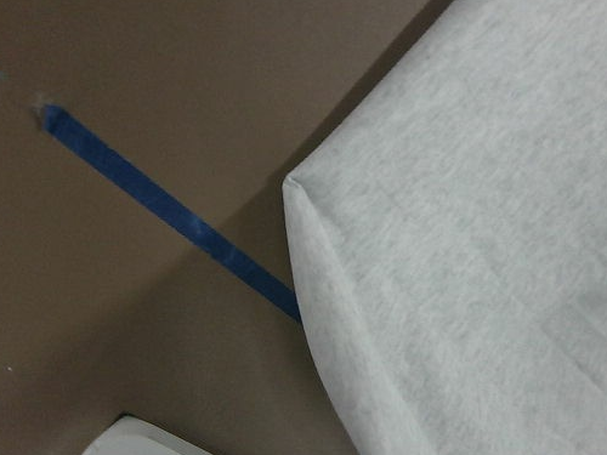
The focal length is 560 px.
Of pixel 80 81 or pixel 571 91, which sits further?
pixel 571 91

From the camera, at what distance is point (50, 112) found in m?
0.21

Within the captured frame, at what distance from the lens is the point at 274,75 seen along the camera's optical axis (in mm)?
229

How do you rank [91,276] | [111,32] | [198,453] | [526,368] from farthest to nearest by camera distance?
[526,368] → [198,453] → [91,276] → [111,32]

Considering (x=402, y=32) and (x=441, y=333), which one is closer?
(x=402, y=32)

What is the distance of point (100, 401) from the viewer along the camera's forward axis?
9.58 inches

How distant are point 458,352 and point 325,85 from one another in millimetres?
140

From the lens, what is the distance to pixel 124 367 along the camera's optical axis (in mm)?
242

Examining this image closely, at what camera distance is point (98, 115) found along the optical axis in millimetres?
212

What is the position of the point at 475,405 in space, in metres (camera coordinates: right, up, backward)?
(0.084, -0.088, -0.273)

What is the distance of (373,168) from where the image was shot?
0.781 feet

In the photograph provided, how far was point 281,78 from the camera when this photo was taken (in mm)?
230

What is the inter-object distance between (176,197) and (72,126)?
4.5 cm

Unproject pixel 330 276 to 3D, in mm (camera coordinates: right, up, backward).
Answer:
(11, -20, -236)

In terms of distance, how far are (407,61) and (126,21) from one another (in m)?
0.11

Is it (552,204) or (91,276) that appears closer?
(91,276)

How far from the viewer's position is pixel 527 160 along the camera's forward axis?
25.9 cm

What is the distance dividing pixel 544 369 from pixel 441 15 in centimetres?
19.1

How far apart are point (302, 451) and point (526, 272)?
14.3 centimetres

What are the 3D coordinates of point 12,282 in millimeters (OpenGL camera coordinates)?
(-110, -21, -219)

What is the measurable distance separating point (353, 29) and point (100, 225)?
0.13 metres

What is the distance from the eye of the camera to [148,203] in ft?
0.74

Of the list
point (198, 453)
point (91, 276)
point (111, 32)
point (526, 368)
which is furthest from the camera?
point (526, 368)
